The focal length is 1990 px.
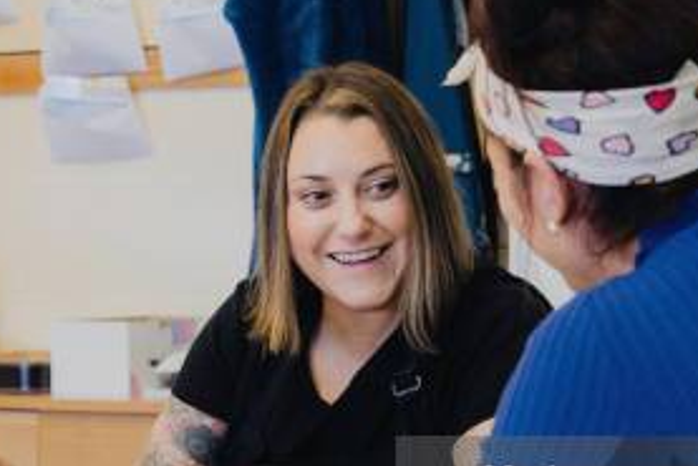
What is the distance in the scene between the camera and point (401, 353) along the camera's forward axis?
247 cm

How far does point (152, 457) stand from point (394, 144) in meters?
0.50

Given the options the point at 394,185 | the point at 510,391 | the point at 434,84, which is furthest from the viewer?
the point at 434,84

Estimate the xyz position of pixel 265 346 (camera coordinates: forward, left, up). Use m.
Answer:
(2.52, 0.11, -0.14)

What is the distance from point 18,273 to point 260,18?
87cm

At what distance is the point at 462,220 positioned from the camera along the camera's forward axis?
8.33 feet

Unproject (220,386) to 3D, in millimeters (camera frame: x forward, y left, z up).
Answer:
(2527, 164, -196)

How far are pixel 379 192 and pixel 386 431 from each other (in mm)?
307

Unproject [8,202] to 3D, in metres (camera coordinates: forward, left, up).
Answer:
(4.18, 0.72, 0.06)

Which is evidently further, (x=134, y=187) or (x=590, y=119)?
(x=134, y=187)

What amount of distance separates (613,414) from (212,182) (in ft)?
8.73

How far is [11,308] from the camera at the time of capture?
13.7 ft

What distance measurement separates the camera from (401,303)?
2.49 metres

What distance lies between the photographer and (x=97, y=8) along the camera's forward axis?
4050mm

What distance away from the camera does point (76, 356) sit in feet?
12.2

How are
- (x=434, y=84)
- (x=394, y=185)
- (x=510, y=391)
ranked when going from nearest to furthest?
(x=510, y=391) → (x=394, y=185) → (x=434, y=84)

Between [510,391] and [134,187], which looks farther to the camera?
[134,187]

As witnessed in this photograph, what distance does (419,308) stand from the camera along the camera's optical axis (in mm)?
2472

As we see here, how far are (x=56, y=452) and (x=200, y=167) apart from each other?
2.20 feet

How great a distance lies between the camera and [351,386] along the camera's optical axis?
96.9 inches

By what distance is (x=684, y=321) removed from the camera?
1.40 meters

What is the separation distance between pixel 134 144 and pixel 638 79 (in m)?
2.67

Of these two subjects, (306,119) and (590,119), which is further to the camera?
(306,119)
